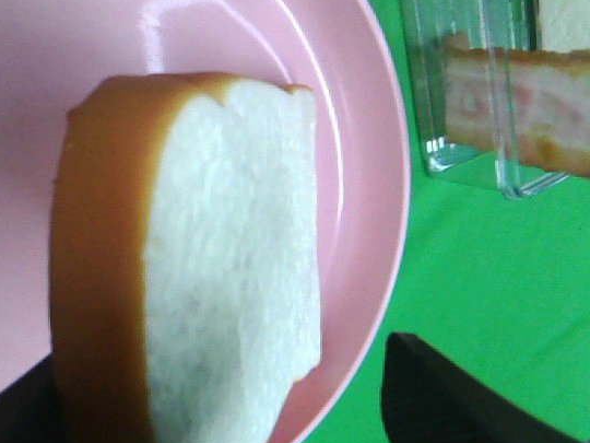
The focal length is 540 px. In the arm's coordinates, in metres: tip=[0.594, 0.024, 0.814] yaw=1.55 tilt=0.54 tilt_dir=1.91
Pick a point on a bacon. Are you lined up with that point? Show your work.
Bacon: at (550, 81)
Going straight down, the gripper lands at: (122, 286)
Offset right in the picture ≈ 0.140 m
Offset up in the picture ≈ 0.074 m
Picture right, in the arm's axes = (cos(yaw), sin(yaw)) = (cos(1.55), sin(1.55)) = (0.021, 1.000)
Picture up, in the arm's axes = (-sin(yaw), cos(yaw)) = (-1.000, 0.021)
Move = offset right · picture right + offset up · picture up = 0.140 · (0.021, 1.000) + 0.074 · (-1.000, 0.021) = (-0.071, 0.142) m
New position = tip + move = (0.594, 0.024) + (-0.071, 0.142) = (0.523, 0.166) m
Distance to move = √((-0.071)² + 0.142²) = 0.159 m
Lined up (within 0.02 m)? 0.159 ≥ 0.02, so no
